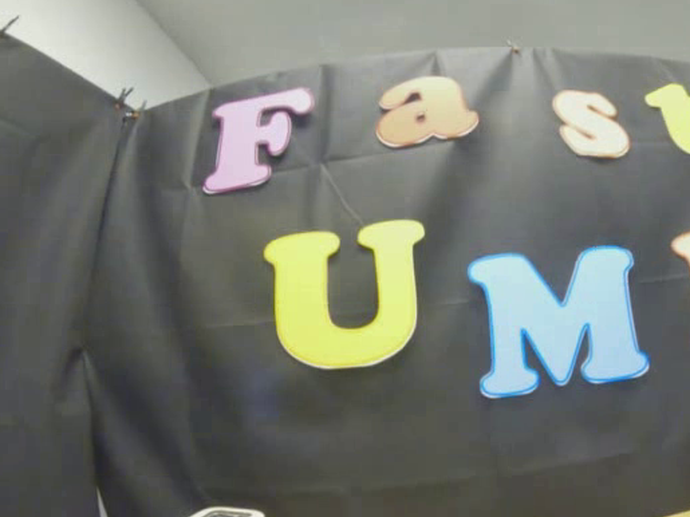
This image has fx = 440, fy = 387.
How distant is the point at (272, 42) from the point at (207, 72)?
A. 0.54 m B. 0.12 m C. 0.19 m D. 0.32 m
A
Okay, how far behind the point at (600, 27) does the point at (207, 72) sit?
A. 0.35 m B. 0.16 m C. 0.76 m D. 1.65 m
C
In this photo, does the point at (686, 359) lie less than 0.3 m from the point the shot was taken from?
A. Yes B. No
B
